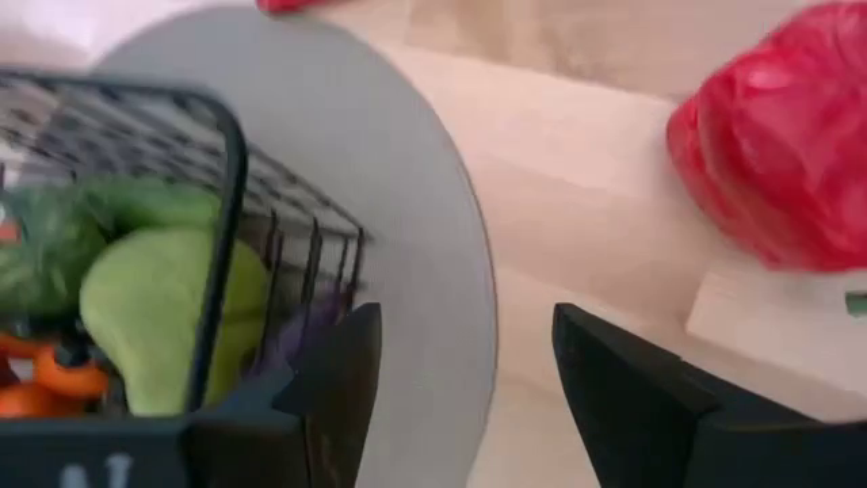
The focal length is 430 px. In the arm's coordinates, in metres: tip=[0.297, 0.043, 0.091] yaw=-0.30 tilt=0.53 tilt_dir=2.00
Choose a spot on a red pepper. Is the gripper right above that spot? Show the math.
Red pepper: pixel (786, 151)
Where the gripper would land: (528, 287)
Gap right in the image ≈ 0.081 m
Gap up in the image ≈ 0.044 m
Image right, in the arm's axes = (cos(yaw), sin(yaw)) = (cos(-0.30), sin(-0.30)) = (0.955, -0.296)
Image up, in the arm's axes = (-sin(yaw), cos(yaw)) = (0.296, 0.955)
Move = gap right * image right + gap up * image up = 0.081 * (0.955, -0.296) + 0.044 * (0.296, 0.955) = (0.090, 0.018) m
New position = tip + move = (0.297, 0.043) + (0.090, 0.018) = (0.387, 0.061) m
Length of the move = sqrt(0.090^2 + 0.018^2) = 0.092 m
Lined up (within 0.02 m)? 0.092 >= 0.02, so no
